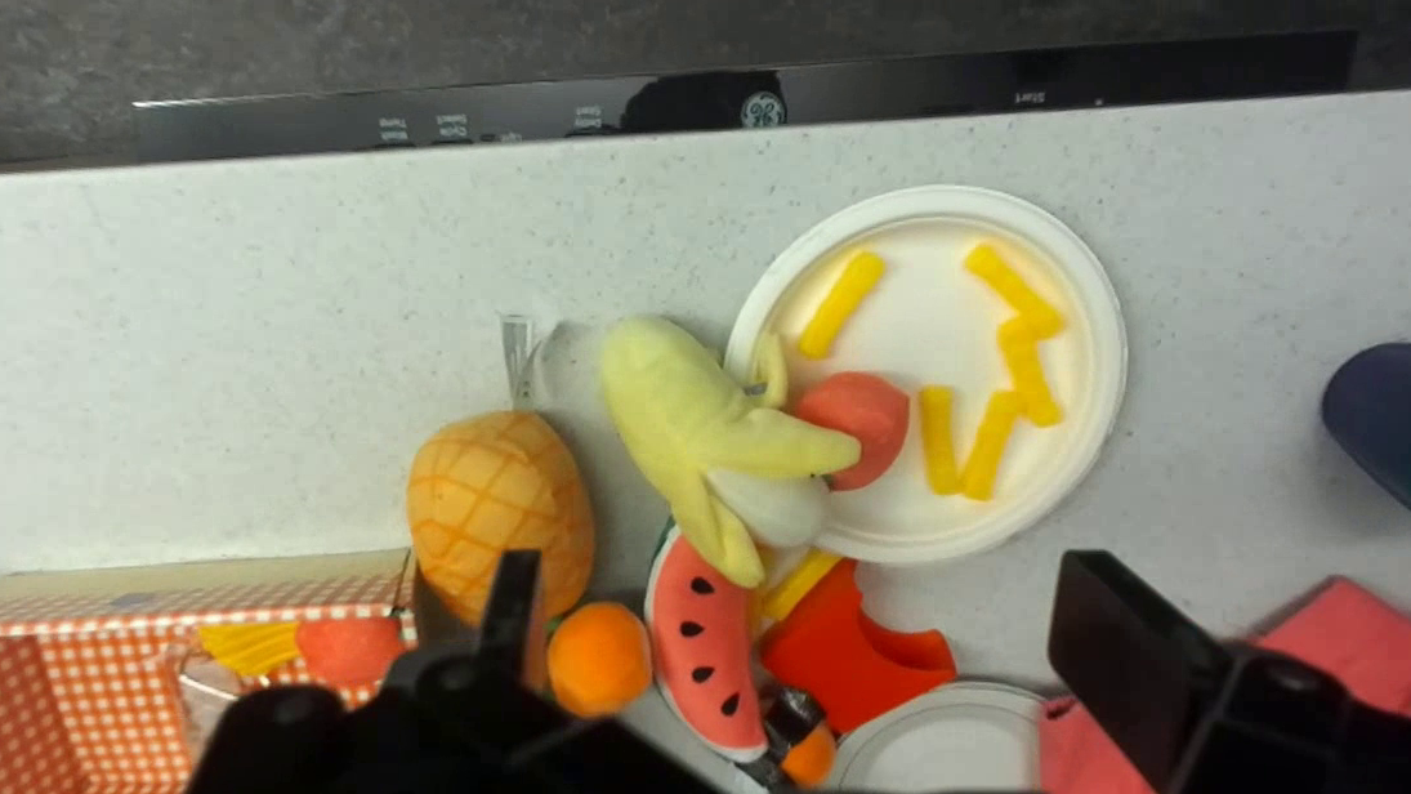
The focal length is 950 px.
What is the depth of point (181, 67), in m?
1.221
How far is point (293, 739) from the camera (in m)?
0.103
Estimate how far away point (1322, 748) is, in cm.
9.5
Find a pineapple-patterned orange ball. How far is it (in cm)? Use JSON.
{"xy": [495, 498], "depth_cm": 39.0}
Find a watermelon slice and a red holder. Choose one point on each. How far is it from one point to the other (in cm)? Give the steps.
Watermelon slice: at (705, 658), depth ~ 44.5 cm
Red holder: at (849, 650), depth ~ 46.3 cm
Offset across the image ~ 7.3 cm
Depth offset = 46.3 - 44.5 = 1.8 cm
Total distance = sqrt(offset across the image**2 + depth offset**2) = sqrt(7.3**2 + 1.8**2) = 7.5 cm
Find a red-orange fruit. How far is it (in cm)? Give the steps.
Position in the image: (862, 427)
Edge pixels: (835, 375), (885, 472)
Size in the image = sqrt((885 - 835)**2 + (472 - 375)**2) = 109 px
Physical size ~ 4.6 cm
Distance = focal length * physical size / size in the image = 950 * 4.6 / 109 = 40.1 cm
